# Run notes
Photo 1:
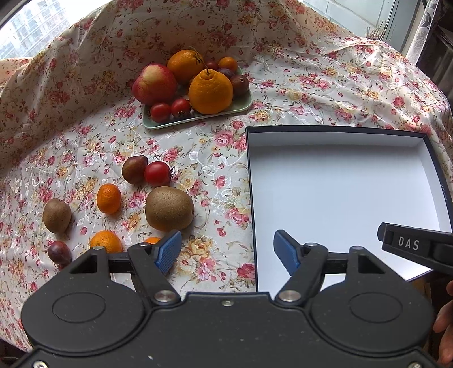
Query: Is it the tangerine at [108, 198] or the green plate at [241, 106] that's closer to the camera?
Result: tangerine
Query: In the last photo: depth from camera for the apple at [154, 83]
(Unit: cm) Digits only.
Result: 27.6
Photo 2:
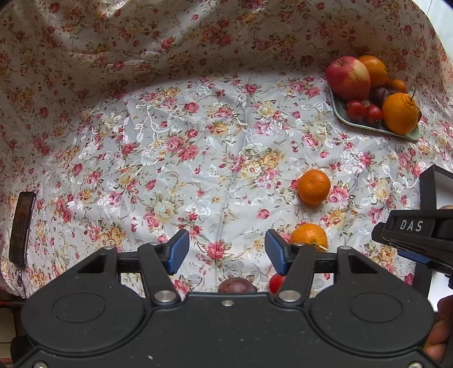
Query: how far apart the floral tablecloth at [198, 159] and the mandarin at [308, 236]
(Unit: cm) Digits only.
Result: 16.9
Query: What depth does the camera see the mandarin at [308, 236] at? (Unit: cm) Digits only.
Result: 19.6
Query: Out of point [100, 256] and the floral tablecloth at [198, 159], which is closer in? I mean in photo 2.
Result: point [100, 256]
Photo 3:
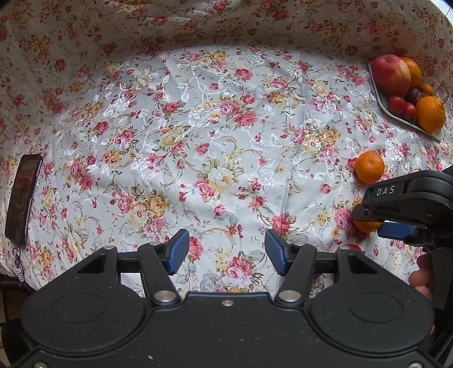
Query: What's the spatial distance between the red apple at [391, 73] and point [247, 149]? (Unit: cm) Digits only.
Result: 26.4
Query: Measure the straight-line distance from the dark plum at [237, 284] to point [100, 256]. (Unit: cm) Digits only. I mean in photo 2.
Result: 14.6
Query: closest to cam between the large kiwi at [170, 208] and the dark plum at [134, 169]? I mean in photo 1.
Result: large kiwi
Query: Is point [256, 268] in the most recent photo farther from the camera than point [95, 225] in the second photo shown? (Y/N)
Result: N
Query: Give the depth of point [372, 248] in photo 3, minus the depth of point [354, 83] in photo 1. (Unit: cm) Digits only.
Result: -12.4
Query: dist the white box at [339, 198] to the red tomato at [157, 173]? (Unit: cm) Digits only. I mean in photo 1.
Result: 22.7
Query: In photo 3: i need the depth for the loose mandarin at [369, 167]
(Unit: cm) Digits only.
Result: 20.5
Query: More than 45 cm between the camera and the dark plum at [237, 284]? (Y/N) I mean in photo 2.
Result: N
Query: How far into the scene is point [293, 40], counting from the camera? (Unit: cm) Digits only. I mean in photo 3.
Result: 29.8
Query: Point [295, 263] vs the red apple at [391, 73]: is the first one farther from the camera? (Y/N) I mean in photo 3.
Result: N
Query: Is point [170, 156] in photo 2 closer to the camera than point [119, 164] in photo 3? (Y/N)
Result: N
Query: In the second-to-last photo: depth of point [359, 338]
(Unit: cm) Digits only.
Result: 3.6
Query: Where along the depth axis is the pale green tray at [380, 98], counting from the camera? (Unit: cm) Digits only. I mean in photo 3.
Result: 26.0
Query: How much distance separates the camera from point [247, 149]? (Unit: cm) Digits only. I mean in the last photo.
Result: 24.4
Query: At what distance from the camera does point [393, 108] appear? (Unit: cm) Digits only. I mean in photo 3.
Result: 24.4
